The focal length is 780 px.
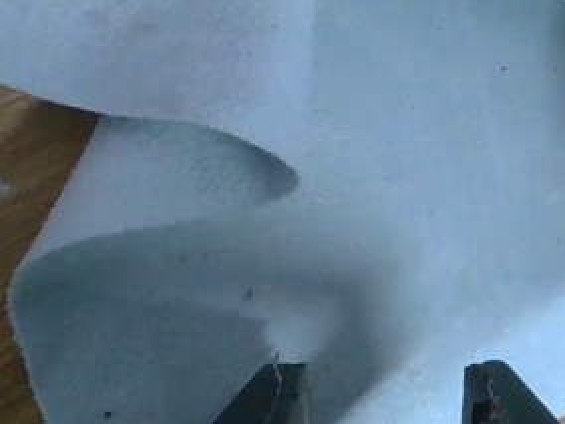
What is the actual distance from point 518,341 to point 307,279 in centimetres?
4.2

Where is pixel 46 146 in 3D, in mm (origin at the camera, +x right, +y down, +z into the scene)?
(-23, -7, 81)

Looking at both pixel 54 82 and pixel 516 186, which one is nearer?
pixel 54 82

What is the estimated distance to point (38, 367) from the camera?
3.33 inches

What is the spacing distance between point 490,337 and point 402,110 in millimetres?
39

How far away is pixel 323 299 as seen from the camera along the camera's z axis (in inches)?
3.96

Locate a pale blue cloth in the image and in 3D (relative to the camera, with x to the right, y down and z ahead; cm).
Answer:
[343,146], at (0.8, -0.8, 9.8)

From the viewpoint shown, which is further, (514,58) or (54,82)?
(514,58)

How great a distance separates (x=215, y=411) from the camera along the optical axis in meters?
0.10

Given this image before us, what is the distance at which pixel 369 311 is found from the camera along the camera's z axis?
105mm

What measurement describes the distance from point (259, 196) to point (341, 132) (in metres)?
0.01

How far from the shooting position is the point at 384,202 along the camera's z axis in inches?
4.04

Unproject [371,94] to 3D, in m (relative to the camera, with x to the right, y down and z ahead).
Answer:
(0.011, -0.015, 0.098)

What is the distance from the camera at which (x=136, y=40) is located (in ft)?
0.25

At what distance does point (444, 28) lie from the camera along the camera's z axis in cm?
10.2

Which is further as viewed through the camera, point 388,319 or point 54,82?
point 388,319

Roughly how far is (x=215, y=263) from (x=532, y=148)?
0.05 meters

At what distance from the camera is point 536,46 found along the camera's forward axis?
0.11 metres
